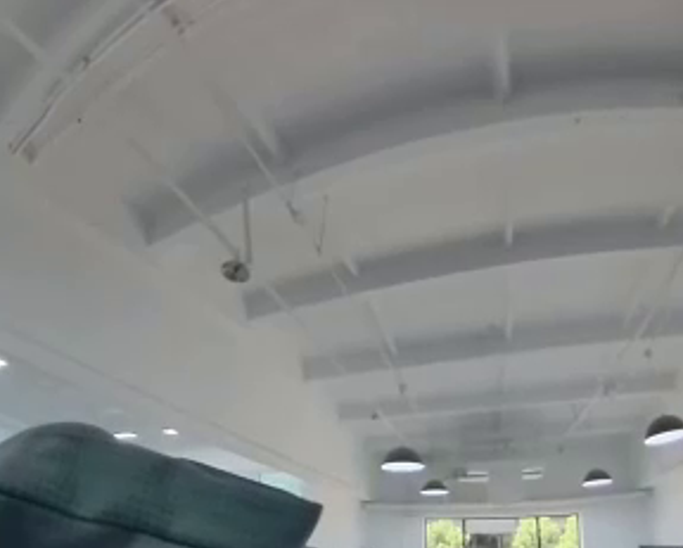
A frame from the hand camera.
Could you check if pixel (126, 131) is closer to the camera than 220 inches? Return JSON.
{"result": true}
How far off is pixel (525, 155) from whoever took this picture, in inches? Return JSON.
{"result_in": 102.4}
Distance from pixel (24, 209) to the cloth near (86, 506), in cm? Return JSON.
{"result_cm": 290.7}
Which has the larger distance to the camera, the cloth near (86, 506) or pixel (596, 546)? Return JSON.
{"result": "pixel (596, 546)"}
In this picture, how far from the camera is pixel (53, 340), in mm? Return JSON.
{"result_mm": 2012}
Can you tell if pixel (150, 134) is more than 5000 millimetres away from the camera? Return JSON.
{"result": false}
